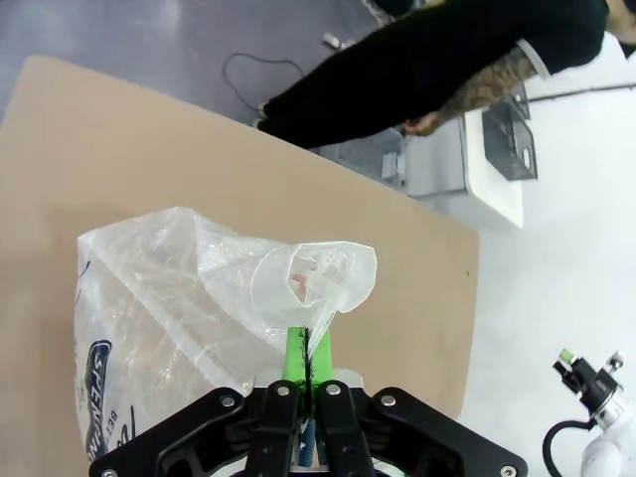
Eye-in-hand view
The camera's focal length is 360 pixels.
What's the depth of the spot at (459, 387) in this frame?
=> That's 94.6 centimeters.
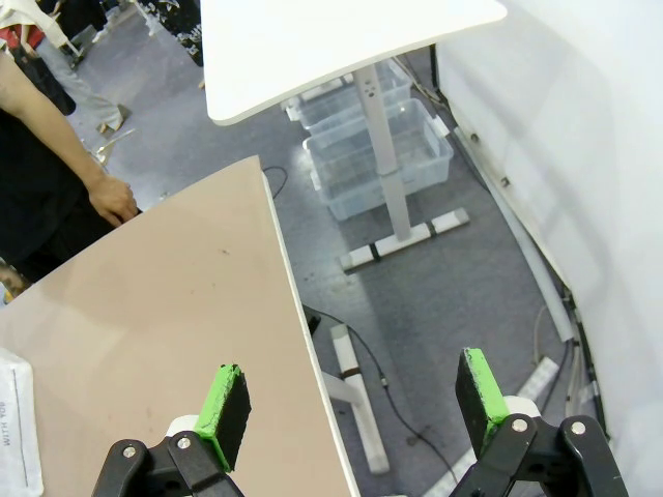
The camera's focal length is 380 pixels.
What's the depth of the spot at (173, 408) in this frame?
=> That's 37.5 centimeters.
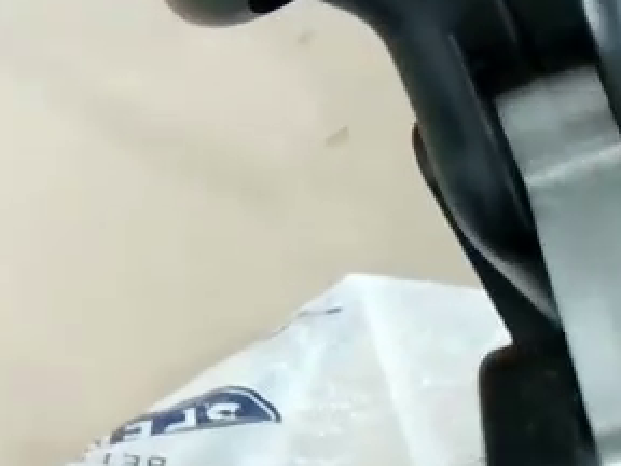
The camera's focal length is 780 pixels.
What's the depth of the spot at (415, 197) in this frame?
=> That's 39.5 centimeters.
